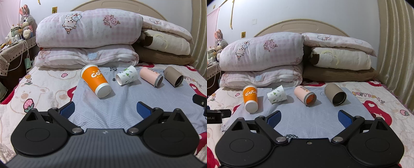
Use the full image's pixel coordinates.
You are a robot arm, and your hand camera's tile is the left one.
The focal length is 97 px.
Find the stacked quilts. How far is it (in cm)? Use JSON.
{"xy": [88, 29], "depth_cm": 44.3}
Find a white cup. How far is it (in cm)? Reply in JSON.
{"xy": [127, 77], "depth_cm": 39.5}
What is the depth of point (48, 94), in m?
0.357
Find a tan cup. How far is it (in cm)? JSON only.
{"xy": [173, 77], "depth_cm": 39.7}
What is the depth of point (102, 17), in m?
0.425
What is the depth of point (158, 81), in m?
0.383
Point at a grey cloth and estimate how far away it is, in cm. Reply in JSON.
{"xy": [116, 103], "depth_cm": 33.2}
